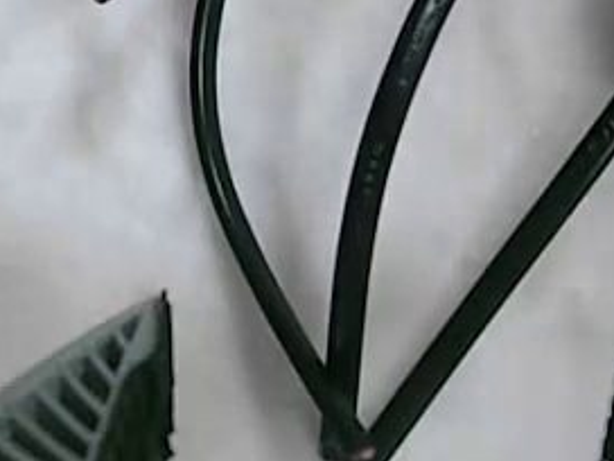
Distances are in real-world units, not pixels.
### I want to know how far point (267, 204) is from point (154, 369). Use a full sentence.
A straight line from point (267, 204) to point (154, 369) would be 1.7in long.

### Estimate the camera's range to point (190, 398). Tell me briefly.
From the lens, point (190, 398) is about 6.2in away.

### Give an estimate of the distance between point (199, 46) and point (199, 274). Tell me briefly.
distance from point (199, 46) to point (199, 274) is roughly 1.4in

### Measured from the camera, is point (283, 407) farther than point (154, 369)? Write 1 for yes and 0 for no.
1

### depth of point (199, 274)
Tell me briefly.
Looking through the camera, point (199, 274) is about 6.2in away.

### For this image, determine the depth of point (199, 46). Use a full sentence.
As far as I can tell, point (199, 46) is 6.0in from the camera.

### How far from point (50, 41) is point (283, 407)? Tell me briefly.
As the crow flies, point (283, 407) to point (50, 41) is 2.7in.

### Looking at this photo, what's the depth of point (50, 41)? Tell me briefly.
The distance between the lens and point (50, 41) is 6.3in.

